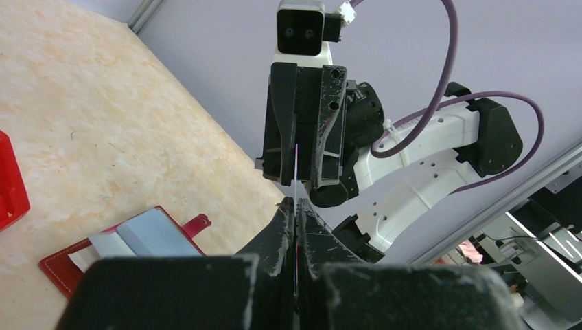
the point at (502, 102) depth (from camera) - 701 millimeters
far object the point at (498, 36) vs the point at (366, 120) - the point at (498, 36)
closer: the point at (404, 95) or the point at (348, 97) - the point at (348, 97)
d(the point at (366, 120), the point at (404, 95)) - 471 millimeters
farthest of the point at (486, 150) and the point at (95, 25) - the point at (95, 25)
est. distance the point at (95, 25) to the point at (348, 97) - 610 millimeters
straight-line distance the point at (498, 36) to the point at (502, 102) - 156 millimeters
